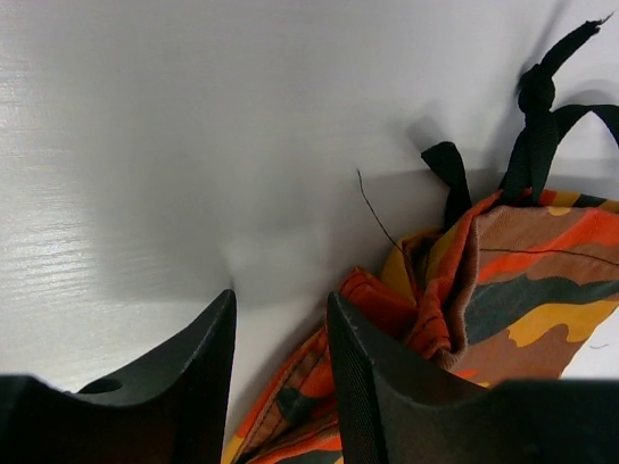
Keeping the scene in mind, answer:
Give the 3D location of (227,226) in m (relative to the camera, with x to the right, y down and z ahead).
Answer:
(-0.025, -0.001, 0.131)

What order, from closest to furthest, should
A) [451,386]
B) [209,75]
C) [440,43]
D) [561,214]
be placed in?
[451,386] < [209,75] < [440,43] < [561,214]

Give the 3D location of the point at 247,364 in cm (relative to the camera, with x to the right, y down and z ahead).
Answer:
(-2.3, 4.9, 16.3)

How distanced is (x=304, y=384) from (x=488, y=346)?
87mm

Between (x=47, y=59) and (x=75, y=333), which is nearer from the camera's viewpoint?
(x=47, y=59)

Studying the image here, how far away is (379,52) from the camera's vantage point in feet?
0.40

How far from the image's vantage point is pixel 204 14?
0.10m

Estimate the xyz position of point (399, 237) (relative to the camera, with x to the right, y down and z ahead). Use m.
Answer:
(0.031, 0.002, 0.159)

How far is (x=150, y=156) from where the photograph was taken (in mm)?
112

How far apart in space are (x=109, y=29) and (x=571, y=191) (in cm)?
17.0

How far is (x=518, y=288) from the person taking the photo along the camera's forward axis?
0.593ft

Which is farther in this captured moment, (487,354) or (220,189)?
(487,354)

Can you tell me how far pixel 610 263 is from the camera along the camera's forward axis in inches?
7.08

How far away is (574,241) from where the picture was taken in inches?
6.64

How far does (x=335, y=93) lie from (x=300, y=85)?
0.01 meters

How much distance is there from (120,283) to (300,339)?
0.07 meters

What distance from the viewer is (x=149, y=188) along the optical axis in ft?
0.38

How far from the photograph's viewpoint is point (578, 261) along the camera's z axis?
0.579ft

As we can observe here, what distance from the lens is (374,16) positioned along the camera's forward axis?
0.387 feet

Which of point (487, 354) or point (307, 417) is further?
point (487, 354)

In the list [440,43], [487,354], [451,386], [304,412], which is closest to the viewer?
[451,386]
